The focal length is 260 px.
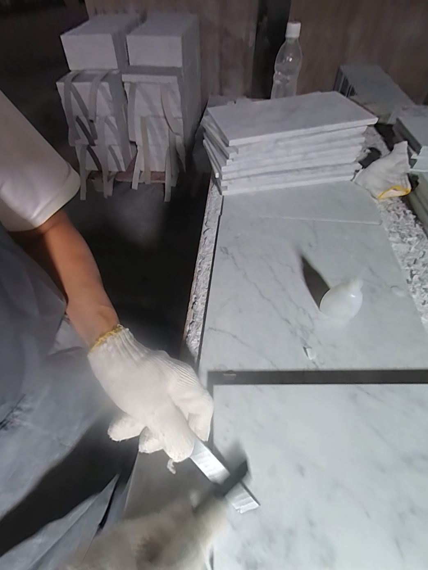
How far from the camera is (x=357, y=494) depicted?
23.7 cm

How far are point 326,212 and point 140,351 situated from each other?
0.437 meters

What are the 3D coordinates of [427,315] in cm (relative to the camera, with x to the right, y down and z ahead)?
(31.9, 4.6, 38.4)

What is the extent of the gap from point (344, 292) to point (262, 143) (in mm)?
323

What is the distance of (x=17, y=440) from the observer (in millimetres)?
226

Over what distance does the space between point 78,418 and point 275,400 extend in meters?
0.209

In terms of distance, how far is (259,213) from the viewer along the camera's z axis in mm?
498

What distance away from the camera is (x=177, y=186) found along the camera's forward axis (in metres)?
1.719

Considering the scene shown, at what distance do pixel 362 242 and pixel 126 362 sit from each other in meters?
0.431

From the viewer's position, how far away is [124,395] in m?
0.230

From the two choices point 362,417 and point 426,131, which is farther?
point 426,131

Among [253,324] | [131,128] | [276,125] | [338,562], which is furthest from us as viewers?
[131,128]

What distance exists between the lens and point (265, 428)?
26.9cm

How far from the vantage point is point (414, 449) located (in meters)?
0.256

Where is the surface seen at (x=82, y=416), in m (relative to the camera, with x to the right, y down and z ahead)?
(-0.137, 0.137, 0.267)

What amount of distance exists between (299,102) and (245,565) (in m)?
0.741

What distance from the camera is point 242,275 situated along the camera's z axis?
0.413m

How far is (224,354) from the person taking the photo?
0.337m

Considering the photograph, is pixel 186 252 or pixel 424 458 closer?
pixel 424 458

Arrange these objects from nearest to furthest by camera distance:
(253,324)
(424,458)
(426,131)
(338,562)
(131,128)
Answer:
(338,562) < (424,458) < (253,324) < (426,131) < (131,128)

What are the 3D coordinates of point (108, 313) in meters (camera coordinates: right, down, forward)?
(-0.112, 0.030, 0.272)

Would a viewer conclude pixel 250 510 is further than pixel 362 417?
No

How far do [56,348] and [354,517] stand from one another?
0.331 metres
